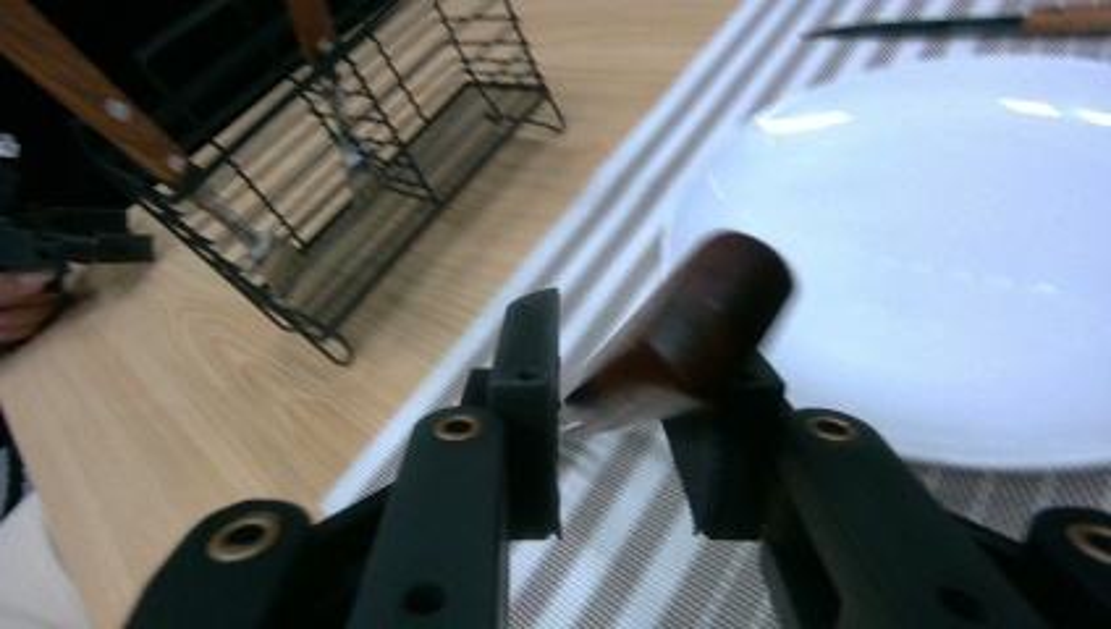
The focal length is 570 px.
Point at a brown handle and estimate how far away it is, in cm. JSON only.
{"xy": [35, 45], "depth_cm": 16.6}
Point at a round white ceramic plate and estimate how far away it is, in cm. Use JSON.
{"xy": [921, 176], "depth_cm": 24.2}
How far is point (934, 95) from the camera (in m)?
0.26
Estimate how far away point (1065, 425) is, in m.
0.16
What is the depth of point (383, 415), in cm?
27.4
